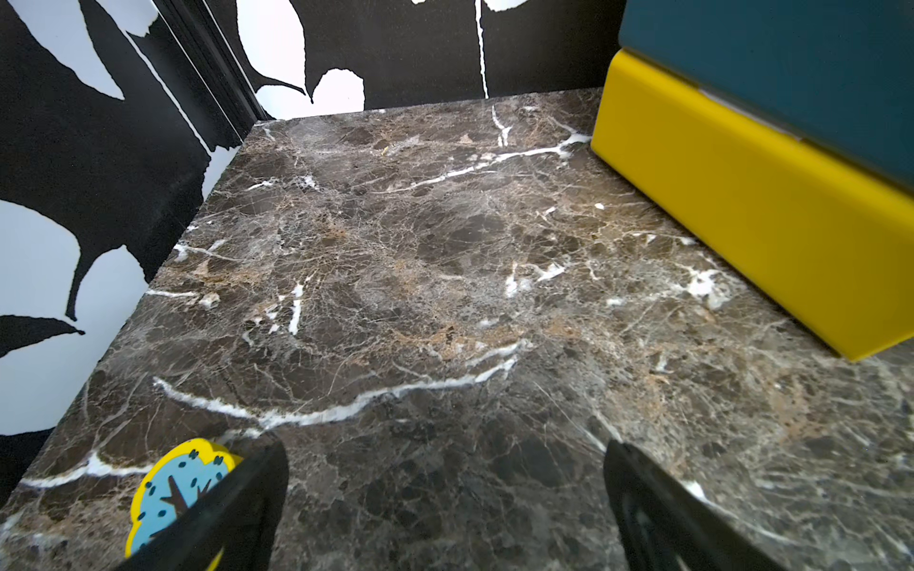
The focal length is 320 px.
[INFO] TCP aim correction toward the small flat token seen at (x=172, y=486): 13 centimetres left / 7 centimetres down
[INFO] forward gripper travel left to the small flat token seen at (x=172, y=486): 3 centimetres
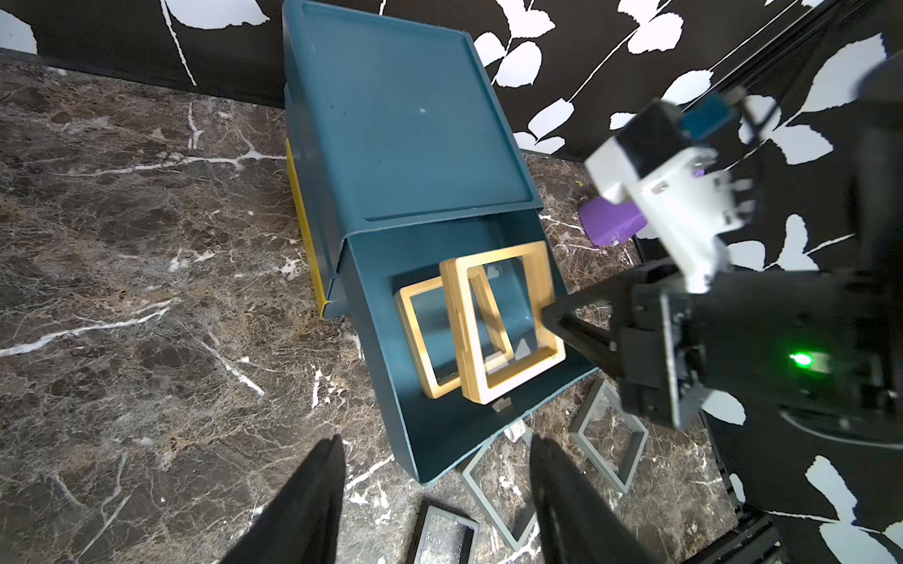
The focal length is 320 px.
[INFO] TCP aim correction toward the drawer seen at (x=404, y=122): 3 centimetres left / 7 centimetres up
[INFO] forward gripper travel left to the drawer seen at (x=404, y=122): 22 centimetres
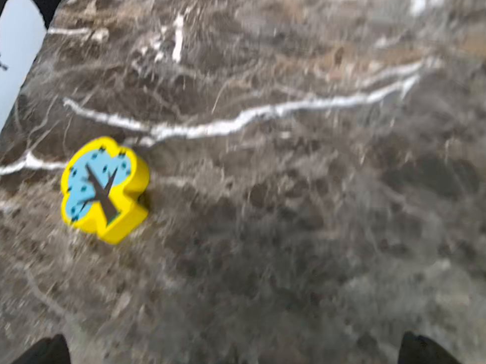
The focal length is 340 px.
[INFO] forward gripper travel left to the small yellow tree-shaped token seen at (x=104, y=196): 9 centimetres
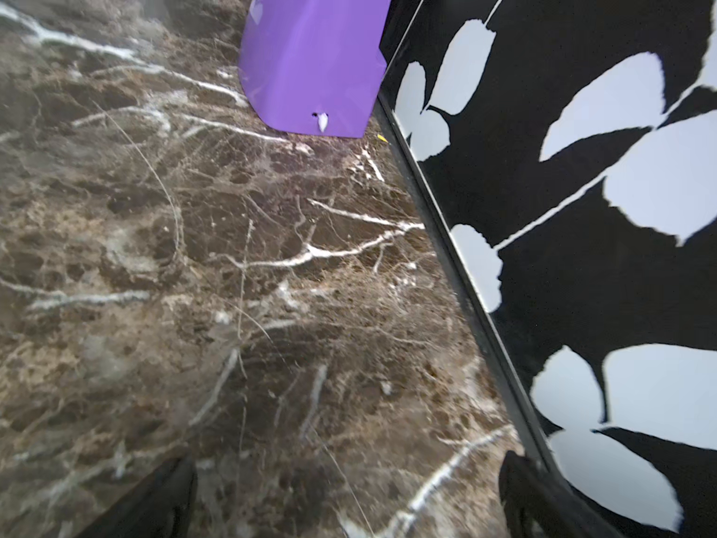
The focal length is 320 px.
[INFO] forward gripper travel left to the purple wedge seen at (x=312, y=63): 21 centimetres
